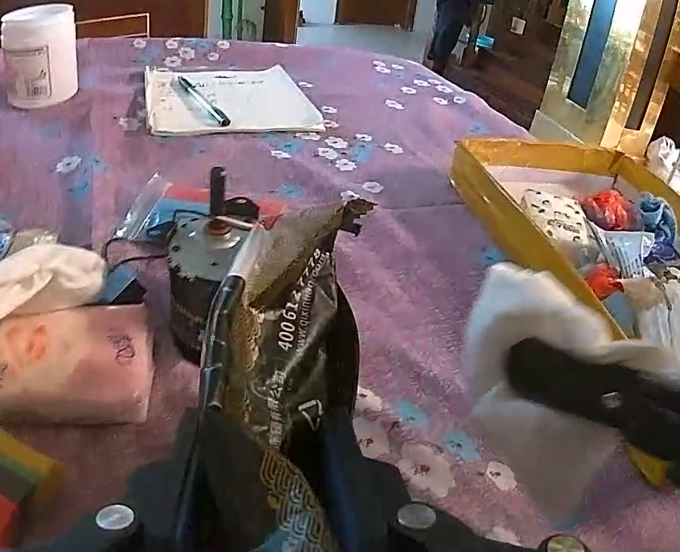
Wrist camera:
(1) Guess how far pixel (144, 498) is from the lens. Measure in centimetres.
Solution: 7.9 centimetres.
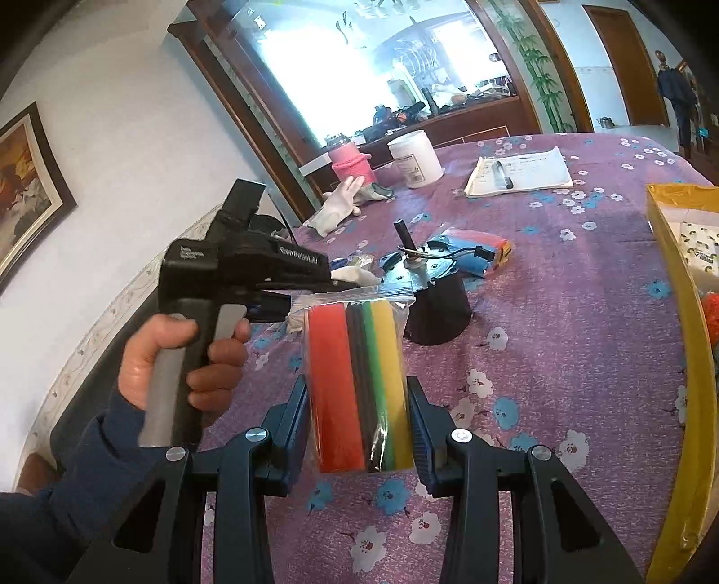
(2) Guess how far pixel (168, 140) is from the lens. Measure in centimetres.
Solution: 117.2 centimetres.
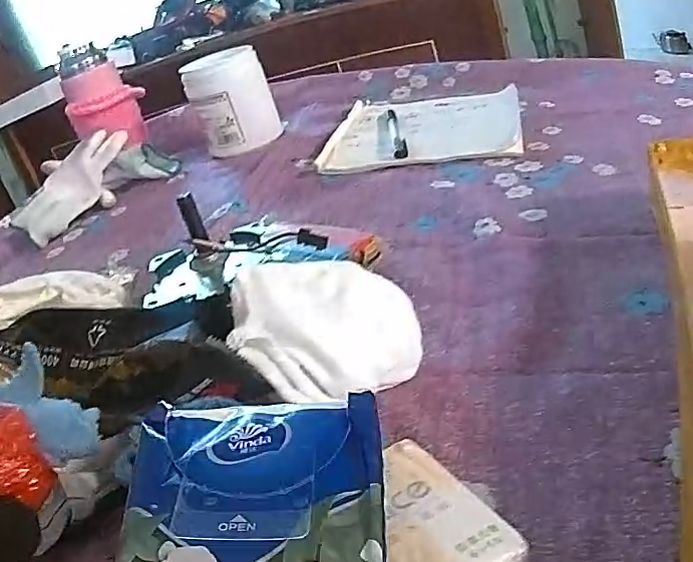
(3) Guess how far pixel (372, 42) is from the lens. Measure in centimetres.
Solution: 124.3 centimetres.
